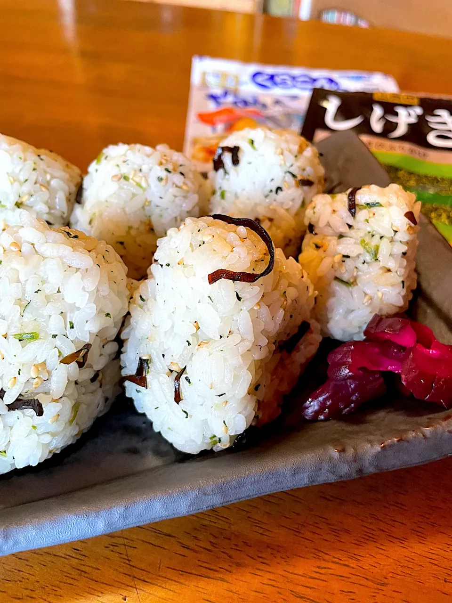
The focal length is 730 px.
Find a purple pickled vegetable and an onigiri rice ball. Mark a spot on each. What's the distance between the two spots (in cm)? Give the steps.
Purple pickled vegetable: pixel (343, 395), depth: about 21.9 cm
Onigiri rice ball: pixel (217, 333), depth: about 19.5 cm
Gap in the image plane: about 4.3 cm
Depth gap = 21.9 - 19.5 = 2.4 cm
Straight-line distance = sqrt(gap in the image plane^2 + depth gap^2) = sqrt(4.3^2 + 2.4^2) = 4.9 cm
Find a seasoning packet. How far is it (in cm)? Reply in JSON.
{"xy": [256, 99], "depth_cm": 43.1}
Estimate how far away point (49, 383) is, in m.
0.200
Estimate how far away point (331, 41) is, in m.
0.521
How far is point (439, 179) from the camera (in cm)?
32.7
